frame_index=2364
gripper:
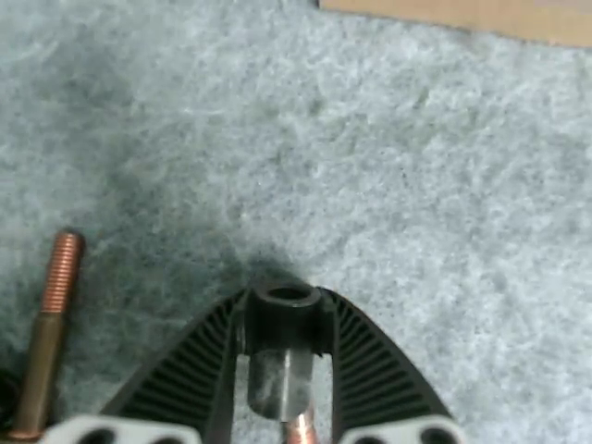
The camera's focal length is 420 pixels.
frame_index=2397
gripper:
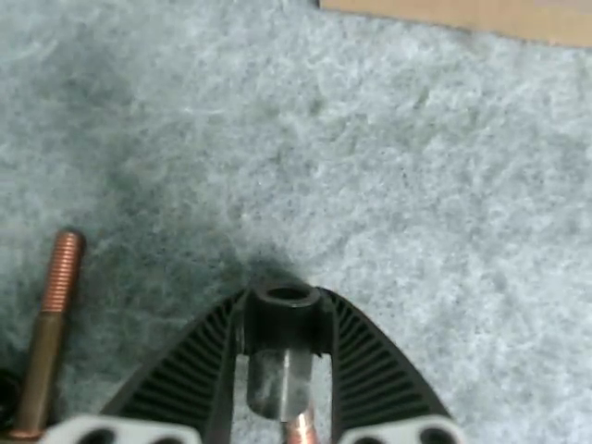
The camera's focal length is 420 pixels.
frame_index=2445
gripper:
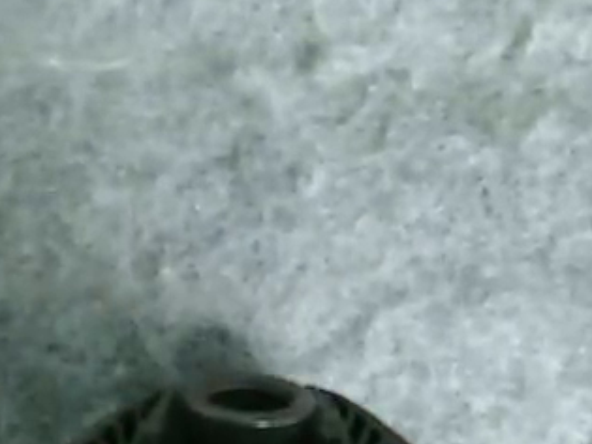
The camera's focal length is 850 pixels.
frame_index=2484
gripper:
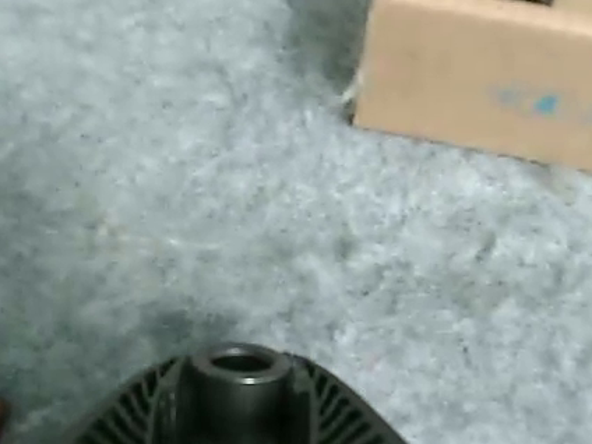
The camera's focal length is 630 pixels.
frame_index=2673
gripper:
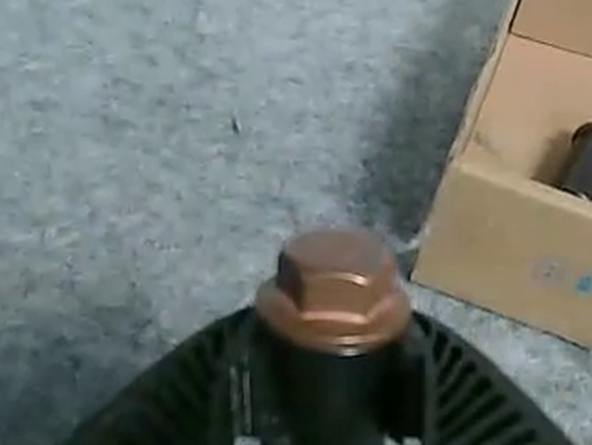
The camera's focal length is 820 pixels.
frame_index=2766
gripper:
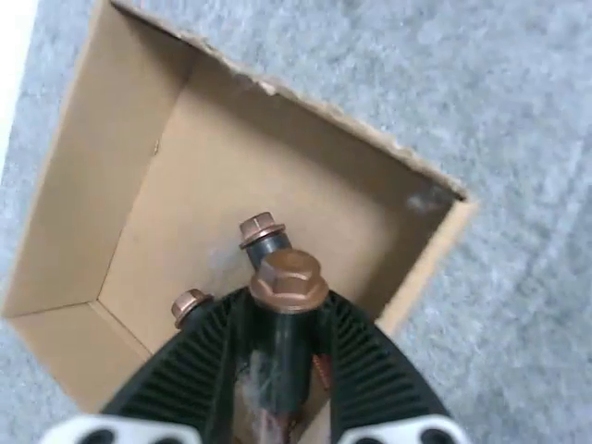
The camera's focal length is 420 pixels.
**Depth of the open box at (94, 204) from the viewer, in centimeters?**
Approximately 20.0 cm.

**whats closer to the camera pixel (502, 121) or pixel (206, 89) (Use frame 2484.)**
Pixel (502, 121).

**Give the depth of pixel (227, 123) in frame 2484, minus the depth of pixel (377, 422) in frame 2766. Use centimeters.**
10.6 cm.

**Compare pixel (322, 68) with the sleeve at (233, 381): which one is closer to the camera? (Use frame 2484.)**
The sleeve at (233, 381).

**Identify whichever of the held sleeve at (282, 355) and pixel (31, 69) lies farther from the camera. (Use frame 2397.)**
Pixel (31, 69).

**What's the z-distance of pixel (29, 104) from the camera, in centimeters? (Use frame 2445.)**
Approximately 15.3 cm.

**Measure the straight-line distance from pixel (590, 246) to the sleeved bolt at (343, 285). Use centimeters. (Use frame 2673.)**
Approximately 11.4 cm.

